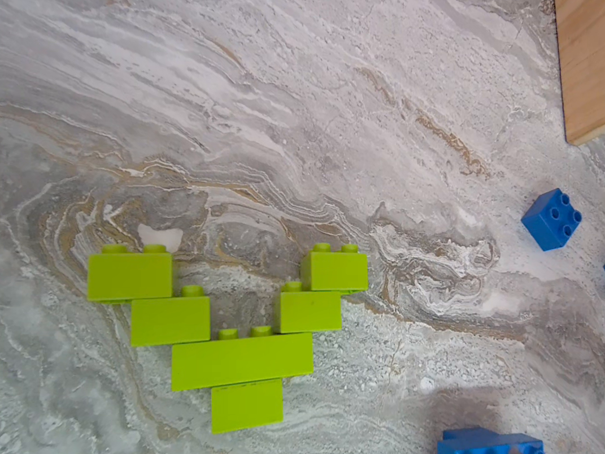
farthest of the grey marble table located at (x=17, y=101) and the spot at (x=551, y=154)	The spot at (x=551, y=154)
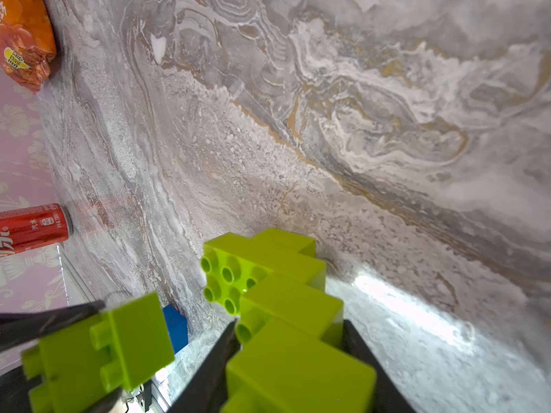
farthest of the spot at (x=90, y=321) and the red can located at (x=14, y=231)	The red can located at (x=14, y=231)
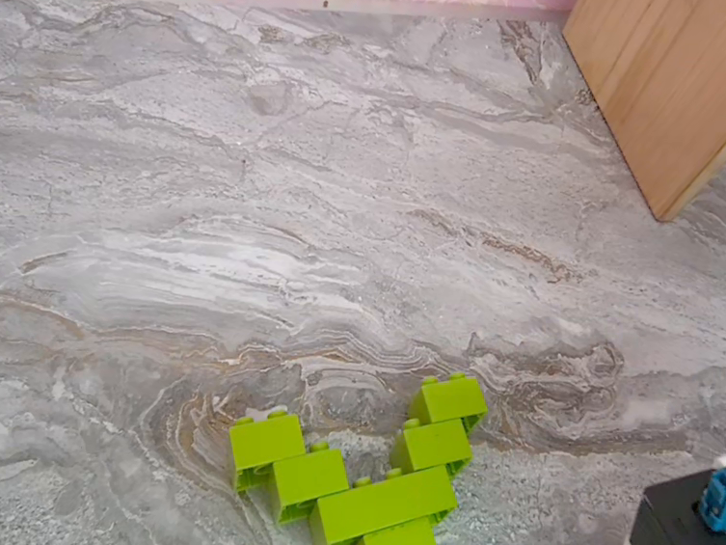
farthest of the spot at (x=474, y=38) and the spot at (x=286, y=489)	The spot at (x=474, y=38)
